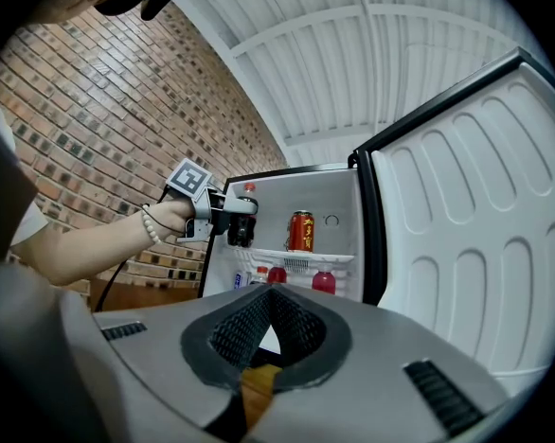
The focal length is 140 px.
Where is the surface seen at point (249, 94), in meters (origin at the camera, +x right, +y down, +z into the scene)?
(-0.269, -1.221, 1.078)

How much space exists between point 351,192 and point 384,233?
0.526 ft

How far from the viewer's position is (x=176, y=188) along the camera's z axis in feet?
0.712

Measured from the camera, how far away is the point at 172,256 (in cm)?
63.0

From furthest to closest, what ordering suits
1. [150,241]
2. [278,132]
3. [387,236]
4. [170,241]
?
[278,132] > [170,241] > [150,241] > [387,236]

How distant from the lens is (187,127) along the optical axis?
0.648 meters

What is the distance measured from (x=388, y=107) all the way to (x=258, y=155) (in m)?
1.676

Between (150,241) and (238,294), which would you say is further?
(150,241)

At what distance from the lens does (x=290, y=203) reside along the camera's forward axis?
49.8 cm

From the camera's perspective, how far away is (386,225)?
0.177 m

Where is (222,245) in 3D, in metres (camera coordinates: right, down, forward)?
(-0.166, 0.073, 0.410)

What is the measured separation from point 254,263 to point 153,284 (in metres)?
0.514

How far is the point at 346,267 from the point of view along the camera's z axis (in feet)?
1.288

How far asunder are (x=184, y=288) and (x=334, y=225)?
816 mm

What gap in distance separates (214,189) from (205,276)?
254 millimetres

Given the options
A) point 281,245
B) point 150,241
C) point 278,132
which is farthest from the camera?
point 278,132

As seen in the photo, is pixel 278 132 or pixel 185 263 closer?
pixel 185 263

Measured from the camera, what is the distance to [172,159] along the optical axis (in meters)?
0.611

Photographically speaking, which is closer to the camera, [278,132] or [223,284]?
[223,284]

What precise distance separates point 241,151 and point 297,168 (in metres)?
0.909

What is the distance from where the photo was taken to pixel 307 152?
2.178 m

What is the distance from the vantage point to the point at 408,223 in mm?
160

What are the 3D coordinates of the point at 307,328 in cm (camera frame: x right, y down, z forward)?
(1.7, 6.1, 7.0)
